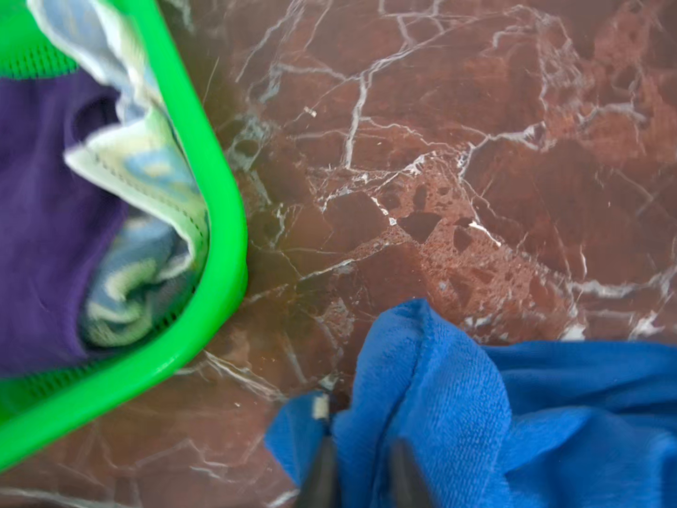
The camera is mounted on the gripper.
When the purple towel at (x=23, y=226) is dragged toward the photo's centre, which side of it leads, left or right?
Right.
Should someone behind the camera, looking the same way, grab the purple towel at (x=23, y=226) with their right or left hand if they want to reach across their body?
Right.
